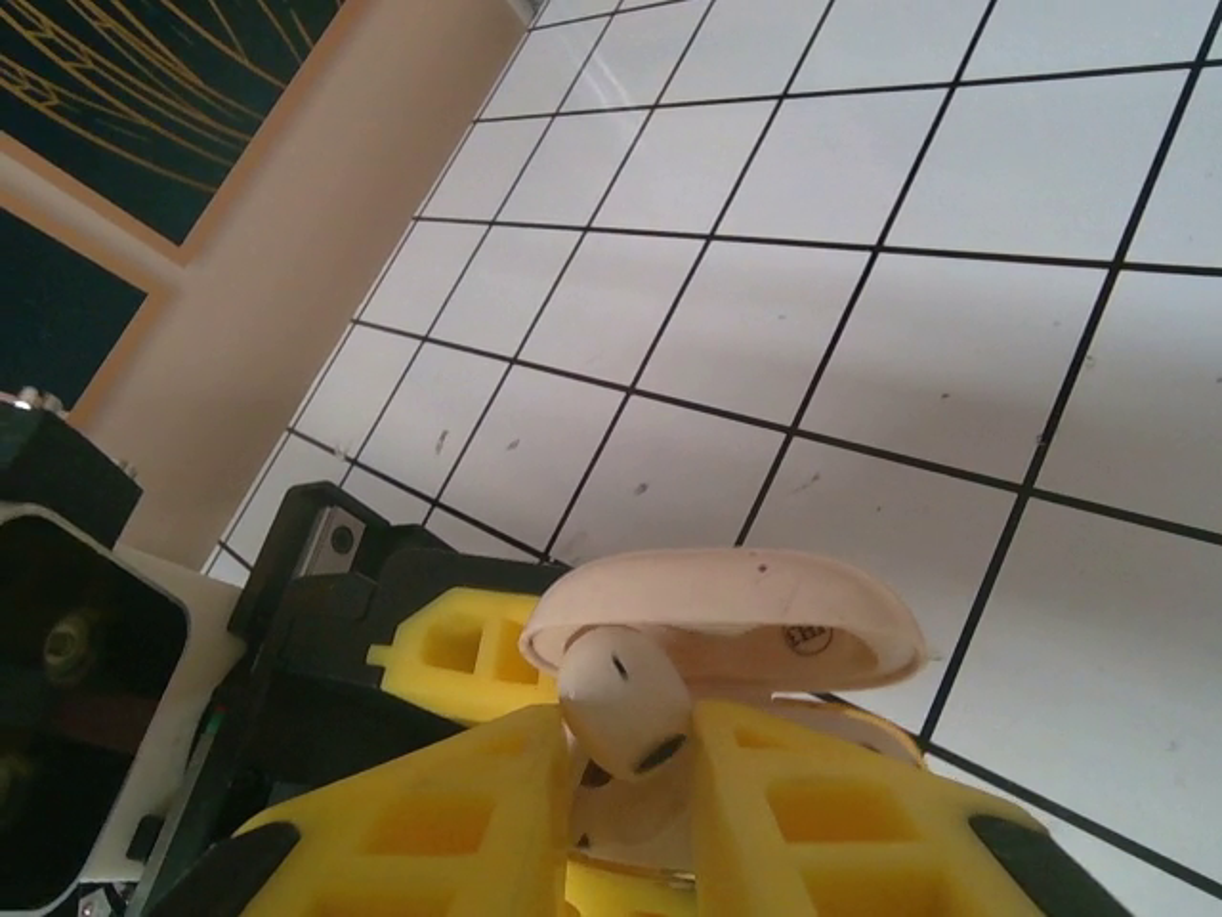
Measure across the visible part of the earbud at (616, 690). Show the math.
Actual size ~ 1.8 cm
Opposite edges: (580, 635), (664, 761)
Size in pixels = sqrt((664 - 580)**2 + (761 - 635)**2) = 151 px
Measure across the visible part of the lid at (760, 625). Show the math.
Actual size ~ 5.0 cm
Opposite edges: (527, 625), (917, 625)
Size in pixels = 917 - 527 = 390 px
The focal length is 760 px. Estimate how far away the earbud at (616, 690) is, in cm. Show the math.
Distance = focal length * actual size / size in pixels = 760 * 1.8 / 151 = 9.1 cm
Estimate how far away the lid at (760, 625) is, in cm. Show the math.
Distance = focal length * actual size / size in pixels = 760 * 5.0 / 390 = 9.7 cm
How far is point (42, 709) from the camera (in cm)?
9.2
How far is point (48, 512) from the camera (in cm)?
9.3
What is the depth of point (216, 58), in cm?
56.3
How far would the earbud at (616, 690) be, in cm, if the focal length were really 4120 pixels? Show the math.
Distance = focal length * actual size / size in pixels = 4120 * 1.8 / 151 = 49.1 cm
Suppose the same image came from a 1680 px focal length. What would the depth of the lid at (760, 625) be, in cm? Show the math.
Distance = focal length * actual size / size in pixels = 1680 * 5.0 / 390 = 21.5 cm
